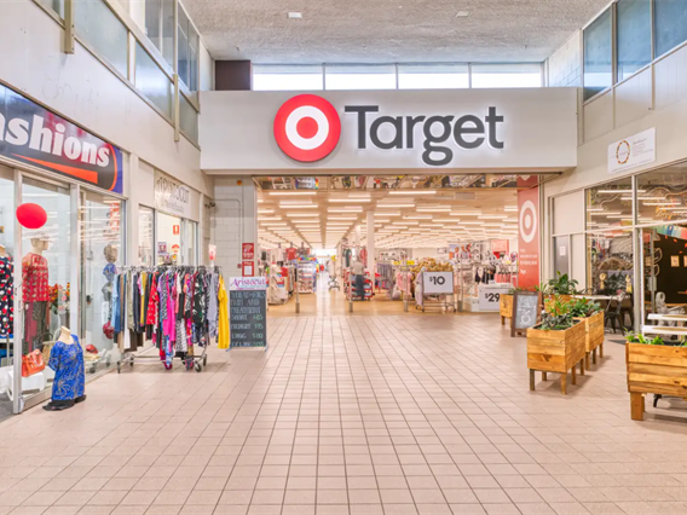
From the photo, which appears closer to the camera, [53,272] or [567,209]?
[53,272]

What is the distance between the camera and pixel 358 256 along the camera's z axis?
2217 centimetres

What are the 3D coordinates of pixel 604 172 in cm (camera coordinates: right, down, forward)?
(507, -166, 1005)

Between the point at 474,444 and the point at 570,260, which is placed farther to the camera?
the point at 570,260

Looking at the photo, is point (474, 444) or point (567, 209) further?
point (567, 209)

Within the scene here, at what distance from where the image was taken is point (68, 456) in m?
3.65

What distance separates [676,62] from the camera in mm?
8028

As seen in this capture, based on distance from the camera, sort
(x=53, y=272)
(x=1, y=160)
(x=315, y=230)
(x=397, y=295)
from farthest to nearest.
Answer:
(x=315, y=230) > (x=397, y=295) > (x=53, y=272) > (x=1, y=160)

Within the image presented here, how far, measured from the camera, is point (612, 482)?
325cm

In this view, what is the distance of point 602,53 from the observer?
34.2 feet

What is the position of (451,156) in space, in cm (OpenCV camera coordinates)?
(236, -221, 1120)

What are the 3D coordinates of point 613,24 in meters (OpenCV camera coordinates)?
(5.17, -4.46, 9.90)

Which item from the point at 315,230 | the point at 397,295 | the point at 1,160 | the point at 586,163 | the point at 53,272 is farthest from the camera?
the point at 315,230

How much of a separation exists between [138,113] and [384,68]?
23.6ft

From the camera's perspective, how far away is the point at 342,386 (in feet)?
19.3

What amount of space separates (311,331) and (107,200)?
17.1ft

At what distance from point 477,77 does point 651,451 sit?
10875 mm

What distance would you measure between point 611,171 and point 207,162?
812 cm

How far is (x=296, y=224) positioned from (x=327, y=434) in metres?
22.0

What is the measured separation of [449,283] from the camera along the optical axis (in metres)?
14.8

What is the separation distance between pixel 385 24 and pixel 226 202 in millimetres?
5327

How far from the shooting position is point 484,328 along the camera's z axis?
36.1 ft

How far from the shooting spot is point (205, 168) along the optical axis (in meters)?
11.0
